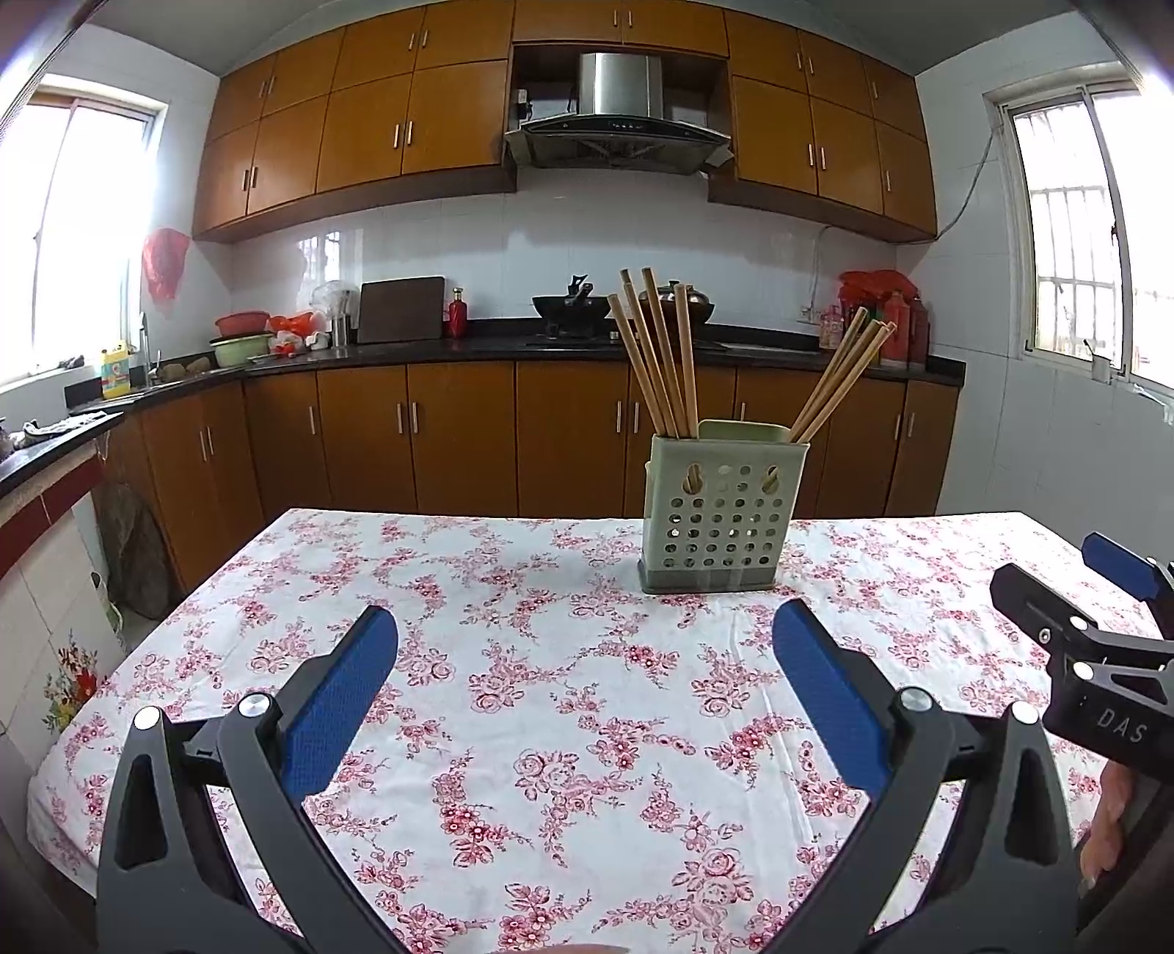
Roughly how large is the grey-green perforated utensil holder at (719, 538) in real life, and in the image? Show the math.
Real size ≈ 15.1 cm
Edges: (717, 591), (730, 421)
Size in the image = √((730 - 717)² + (591 - 421)²) = 170 px
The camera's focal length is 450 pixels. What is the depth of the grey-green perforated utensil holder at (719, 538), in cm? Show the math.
Depth = focal length × real size / size in the image = 450 × 15.1 / 170 = 40.0 cm
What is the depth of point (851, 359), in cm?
29.5
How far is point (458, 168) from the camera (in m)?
1.35
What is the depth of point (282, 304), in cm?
179.7
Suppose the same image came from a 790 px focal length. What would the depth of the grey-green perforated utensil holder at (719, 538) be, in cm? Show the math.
Depth = focal length × real size / size in the image = 790 × 15.1 / 170 = 70.2 cm
